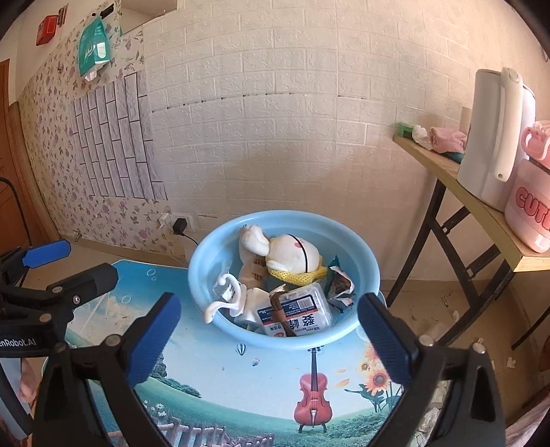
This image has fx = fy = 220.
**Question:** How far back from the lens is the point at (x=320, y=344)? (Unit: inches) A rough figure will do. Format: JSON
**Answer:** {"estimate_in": 7}

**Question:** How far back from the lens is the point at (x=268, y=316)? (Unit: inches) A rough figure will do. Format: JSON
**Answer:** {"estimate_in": 9}

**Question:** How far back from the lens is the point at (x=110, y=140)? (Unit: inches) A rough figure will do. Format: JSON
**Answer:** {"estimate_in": 30}

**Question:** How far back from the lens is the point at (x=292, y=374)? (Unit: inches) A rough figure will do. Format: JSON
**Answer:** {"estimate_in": 9}

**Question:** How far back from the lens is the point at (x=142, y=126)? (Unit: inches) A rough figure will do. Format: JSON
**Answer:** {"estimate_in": 28}

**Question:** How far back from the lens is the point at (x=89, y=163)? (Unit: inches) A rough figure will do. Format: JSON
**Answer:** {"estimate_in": 33}

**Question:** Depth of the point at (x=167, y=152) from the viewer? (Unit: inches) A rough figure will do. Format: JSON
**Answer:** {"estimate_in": 30}

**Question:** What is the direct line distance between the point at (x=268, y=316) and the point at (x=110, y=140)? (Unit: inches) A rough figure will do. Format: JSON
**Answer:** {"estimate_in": 42}

